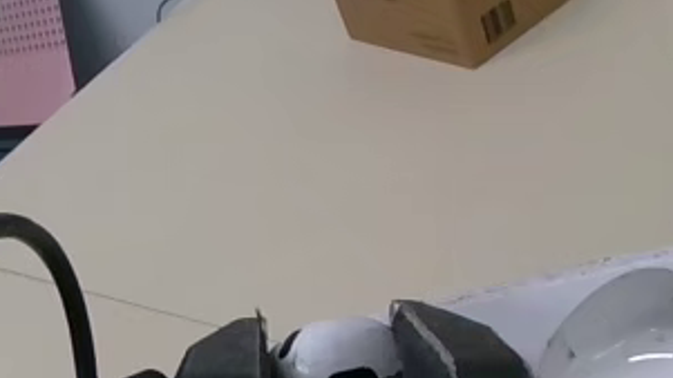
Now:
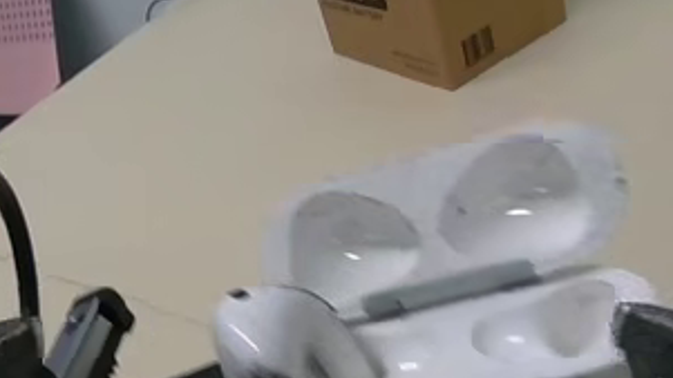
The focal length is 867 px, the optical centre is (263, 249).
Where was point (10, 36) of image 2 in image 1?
[22, 47]
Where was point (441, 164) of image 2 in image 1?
moved
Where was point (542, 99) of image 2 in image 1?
[569, 71]
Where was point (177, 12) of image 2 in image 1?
[187, 9]
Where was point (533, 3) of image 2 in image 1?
out of view
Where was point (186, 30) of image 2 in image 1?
[197, 27]
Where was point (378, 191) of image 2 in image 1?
moved
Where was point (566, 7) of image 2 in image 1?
out of view
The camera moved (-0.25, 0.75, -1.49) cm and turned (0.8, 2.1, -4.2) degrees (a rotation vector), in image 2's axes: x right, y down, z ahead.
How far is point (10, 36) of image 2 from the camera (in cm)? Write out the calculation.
In image 1: (22, 47)
Lens distortion: small
Without the rotation = (22, 47) rotated by (-0.8, -2.1, 4.2) degrees = (3, 39)
Parallax in x = 3 − 10 = -7 px, too small to triangulate
Depth ≈ 102.4 cm
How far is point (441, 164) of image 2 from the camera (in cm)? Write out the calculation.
In image 1: it moved, so can't triangulate
Depth ≈ 12.4 cm
